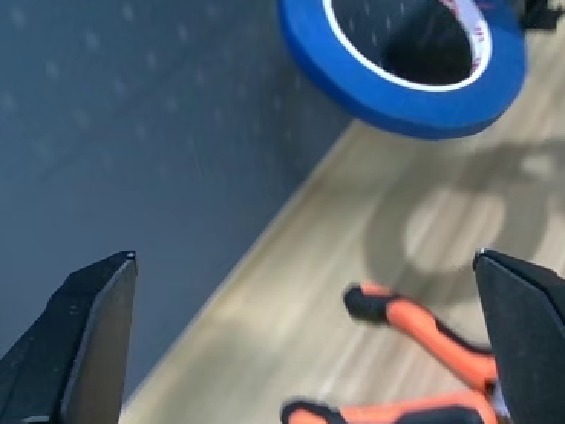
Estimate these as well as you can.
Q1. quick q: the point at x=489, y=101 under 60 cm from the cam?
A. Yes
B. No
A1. A

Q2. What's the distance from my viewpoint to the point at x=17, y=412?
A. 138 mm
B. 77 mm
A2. B

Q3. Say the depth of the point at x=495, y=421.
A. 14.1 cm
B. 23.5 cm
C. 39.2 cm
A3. B

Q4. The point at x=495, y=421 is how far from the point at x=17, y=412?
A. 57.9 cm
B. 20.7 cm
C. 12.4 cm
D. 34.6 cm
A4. B

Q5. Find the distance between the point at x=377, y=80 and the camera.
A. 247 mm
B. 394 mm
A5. A

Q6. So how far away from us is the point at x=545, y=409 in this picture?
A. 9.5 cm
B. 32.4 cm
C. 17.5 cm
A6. A

